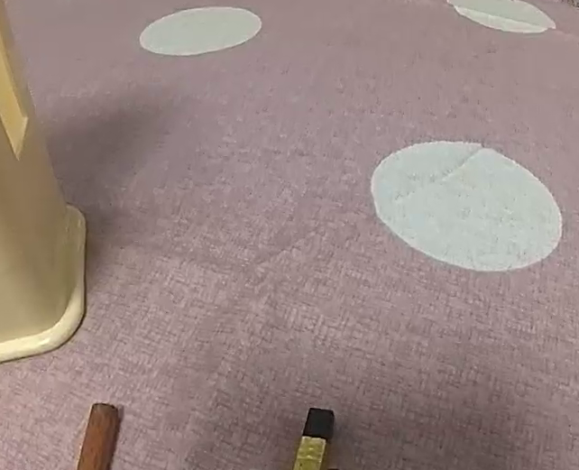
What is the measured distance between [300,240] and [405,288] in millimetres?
37

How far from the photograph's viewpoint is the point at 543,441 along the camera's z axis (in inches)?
4.99

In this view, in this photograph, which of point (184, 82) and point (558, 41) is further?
point (558, 41)

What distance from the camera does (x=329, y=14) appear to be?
310 mm

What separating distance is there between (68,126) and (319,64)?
0.121 metres

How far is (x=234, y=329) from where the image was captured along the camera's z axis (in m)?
0.156

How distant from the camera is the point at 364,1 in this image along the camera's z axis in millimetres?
326

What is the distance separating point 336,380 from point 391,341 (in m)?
0.020

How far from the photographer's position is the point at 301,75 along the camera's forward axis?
0.257 metres

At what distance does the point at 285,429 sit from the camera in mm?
133

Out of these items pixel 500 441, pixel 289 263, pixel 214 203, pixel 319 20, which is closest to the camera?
pixel 500 441

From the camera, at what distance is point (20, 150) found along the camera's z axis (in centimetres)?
13.5

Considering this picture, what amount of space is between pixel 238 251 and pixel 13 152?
7.8cm

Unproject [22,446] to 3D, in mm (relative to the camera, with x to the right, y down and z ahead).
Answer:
(-74, 55, 132)

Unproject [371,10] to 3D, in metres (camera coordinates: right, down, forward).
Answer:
(0.048, -0.138, 0.315)

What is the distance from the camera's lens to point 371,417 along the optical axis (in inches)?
5.30

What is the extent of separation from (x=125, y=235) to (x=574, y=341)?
14.9 centimetres

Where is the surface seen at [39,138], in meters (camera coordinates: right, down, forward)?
(-0.076, -0.032, 0.158)

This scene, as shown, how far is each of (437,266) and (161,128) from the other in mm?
130

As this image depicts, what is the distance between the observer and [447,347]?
5.85 inches

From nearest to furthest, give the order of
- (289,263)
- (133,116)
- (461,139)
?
(289,263)
(461,139)
(133,116)

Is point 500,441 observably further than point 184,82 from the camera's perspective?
No

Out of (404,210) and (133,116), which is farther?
(133,116)
